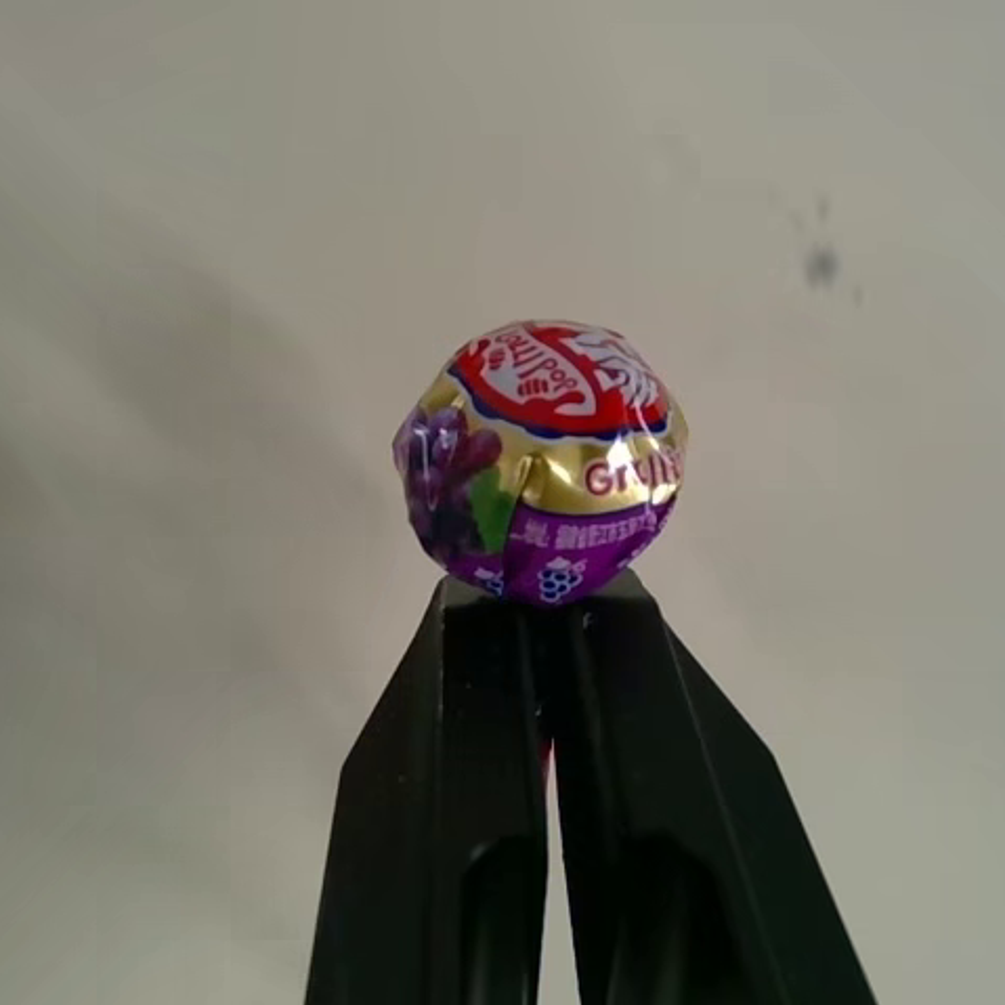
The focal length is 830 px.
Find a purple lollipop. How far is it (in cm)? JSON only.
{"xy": [546, 462], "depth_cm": 7.2}
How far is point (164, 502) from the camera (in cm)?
13.9
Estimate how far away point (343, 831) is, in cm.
6.3
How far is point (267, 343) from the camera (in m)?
0.144
